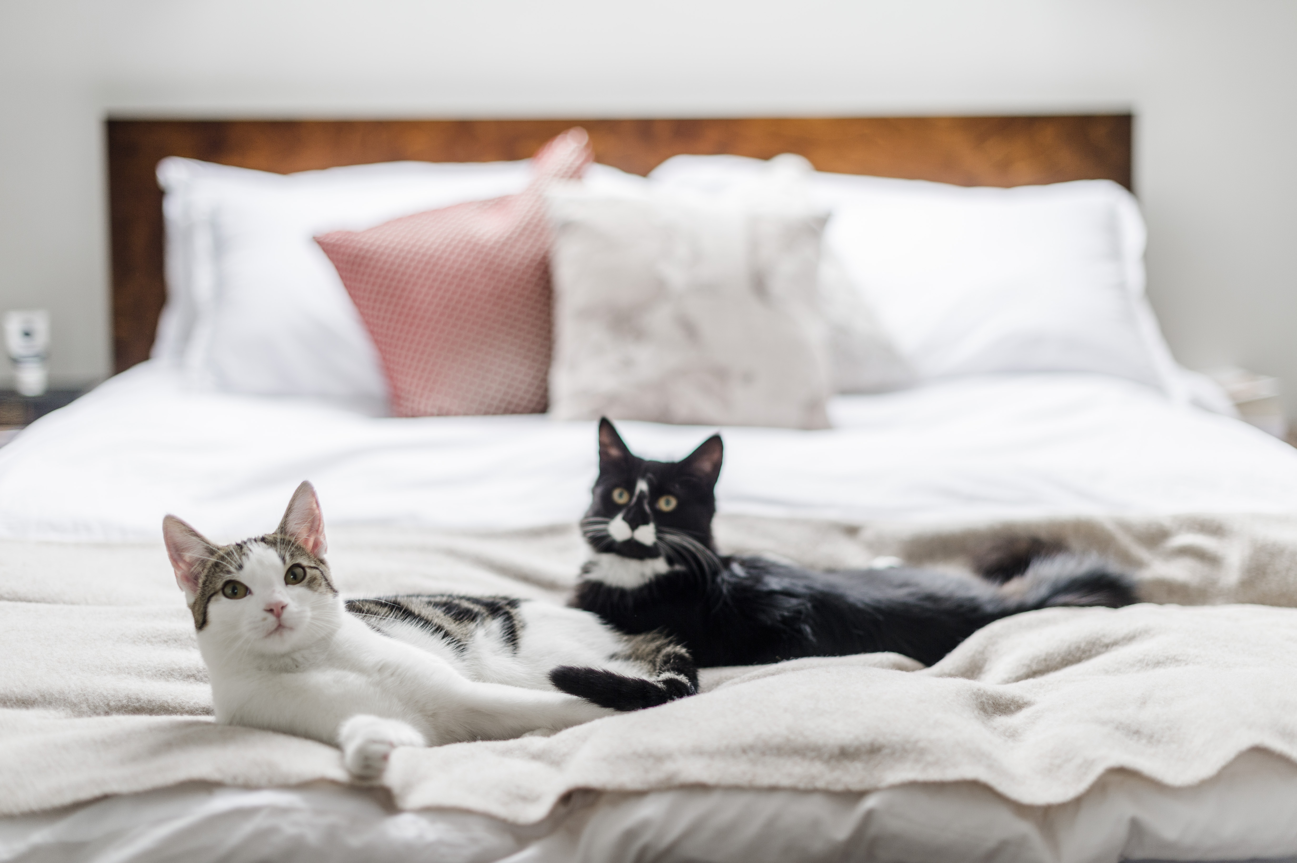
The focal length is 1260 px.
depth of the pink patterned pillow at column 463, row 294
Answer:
1.58 meters
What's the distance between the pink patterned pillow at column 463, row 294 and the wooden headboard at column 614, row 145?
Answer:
0.60 meters
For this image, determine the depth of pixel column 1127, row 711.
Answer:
0.83 meters
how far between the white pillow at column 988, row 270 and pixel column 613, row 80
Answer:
0.72 meters
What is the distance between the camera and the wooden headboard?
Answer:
2.06 meters
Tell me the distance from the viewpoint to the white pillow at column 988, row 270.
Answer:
1.75 meters
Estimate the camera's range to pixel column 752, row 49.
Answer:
2.09 meters
